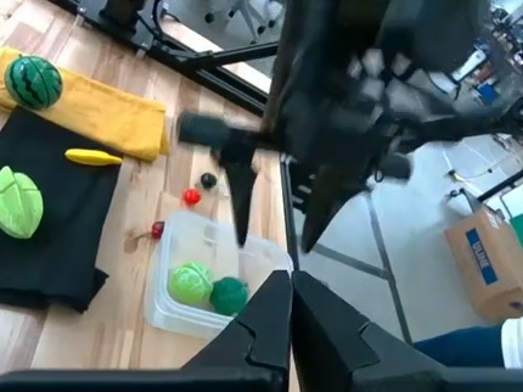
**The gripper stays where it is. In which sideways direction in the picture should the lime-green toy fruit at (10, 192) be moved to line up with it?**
right

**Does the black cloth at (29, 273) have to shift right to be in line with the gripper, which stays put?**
Yes

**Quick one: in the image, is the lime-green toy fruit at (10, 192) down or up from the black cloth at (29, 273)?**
up

